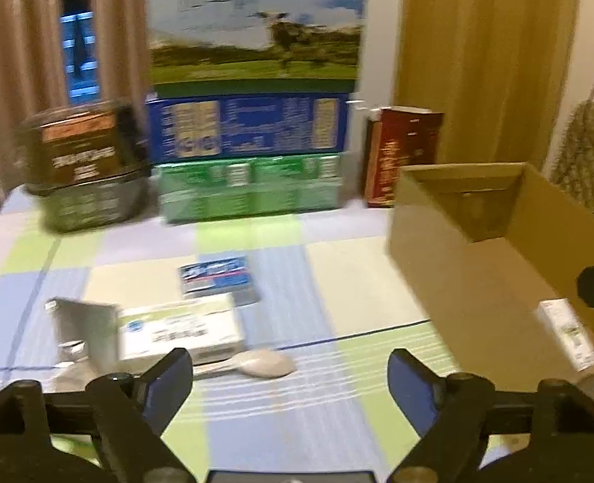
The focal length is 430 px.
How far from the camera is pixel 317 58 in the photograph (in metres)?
0.513

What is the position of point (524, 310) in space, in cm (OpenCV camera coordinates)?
(17.8, 5.3, 29.7)

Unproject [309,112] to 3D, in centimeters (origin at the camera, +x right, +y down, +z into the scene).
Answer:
(1.7, -17.4, 55.8)

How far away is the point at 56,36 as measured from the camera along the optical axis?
1.165 m

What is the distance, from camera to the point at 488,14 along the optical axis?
2.385 feet

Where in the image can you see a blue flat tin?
(217, 278)

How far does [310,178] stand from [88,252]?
1.085ft

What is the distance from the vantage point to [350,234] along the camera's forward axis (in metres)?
0.601

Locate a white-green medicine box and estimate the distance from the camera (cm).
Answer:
(180, 332), 40.5 cm

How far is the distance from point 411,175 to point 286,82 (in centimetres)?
19.7

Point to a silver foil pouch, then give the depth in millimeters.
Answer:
(86, 322), 375 millimeters

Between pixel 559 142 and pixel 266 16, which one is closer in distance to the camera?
pixel 266 16

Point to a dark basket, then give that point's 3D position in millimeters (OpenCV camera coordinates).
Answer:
[88,173], at (-280, -93, 525)

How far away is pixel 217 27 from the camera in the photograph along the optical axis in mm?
464

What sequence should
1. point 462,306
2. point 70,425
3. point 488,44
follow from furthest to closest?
point 488,44, point 462,306, point 70,425

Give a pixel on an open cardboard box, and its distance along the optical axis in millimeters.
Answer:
[448,254], 409 millimeters

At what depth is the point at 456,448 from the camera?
6.7cm

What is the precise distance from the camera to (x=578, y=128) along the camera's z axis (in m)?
0.801

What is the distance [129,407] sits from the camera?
8.2 centimetres

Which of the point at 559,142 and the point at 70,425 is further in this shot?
the point at 559,142

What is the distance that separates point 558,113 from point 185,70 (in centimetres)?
92.2

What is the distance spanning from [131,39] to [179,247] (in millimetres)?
1106

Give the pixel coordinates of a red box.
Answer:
[400, 153]
